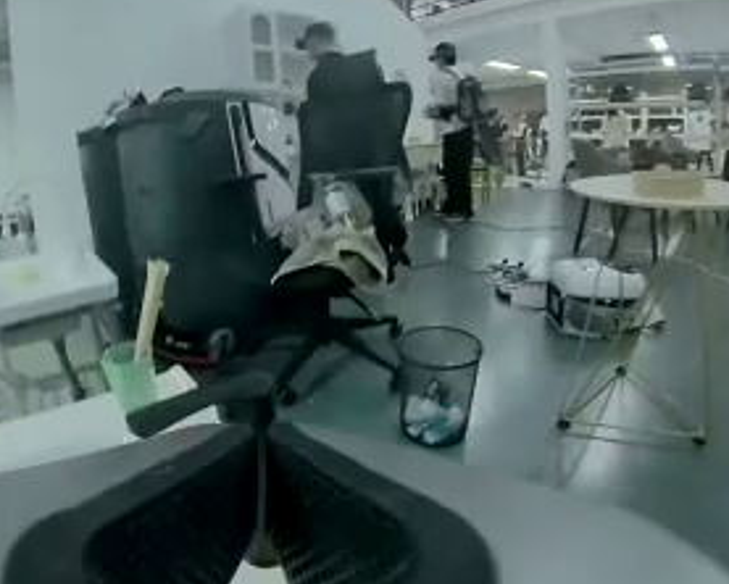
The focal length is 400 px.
Comparing the surface at (72, 240) and the surface at (164, 167), the more distant object is the surface at (72, 240).
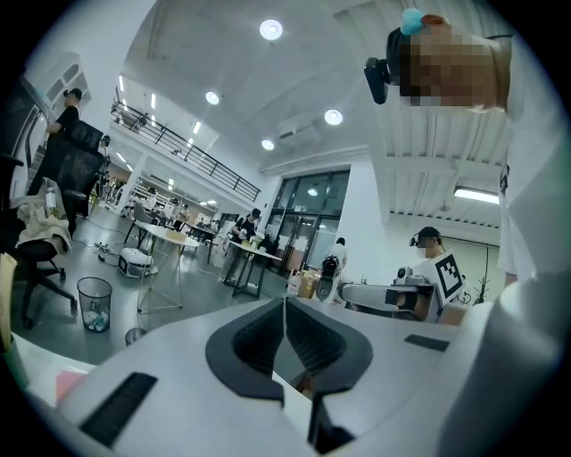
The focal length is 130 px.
Comparing the surface at (293, 157) and the surface at (355, 171), the more distant object is the surface at (293, 157).
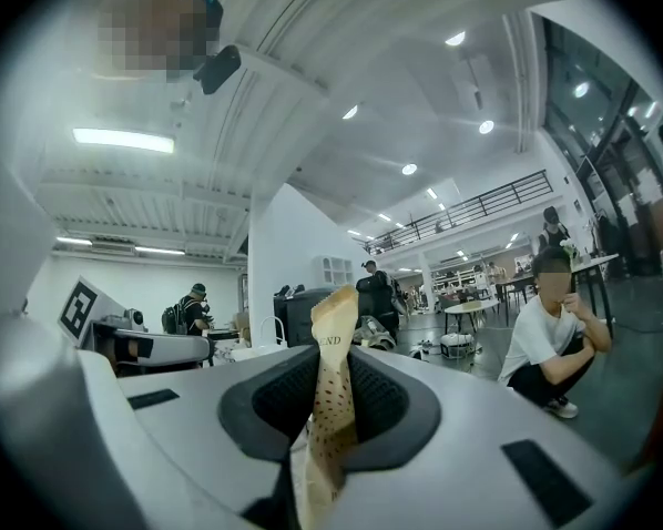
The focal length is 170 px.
Comparing the surface at (315, 122) and the surface at (355, 186), the more distant object is the surface at (355, 186).
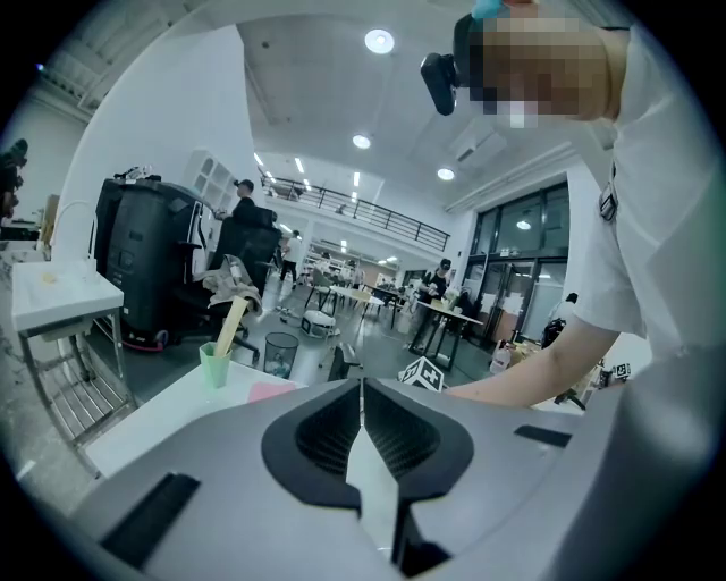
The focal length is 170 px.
Comparing the surface at (267, 318) and the surface at (390, 200), the more distant object is the surface at (390, 200).
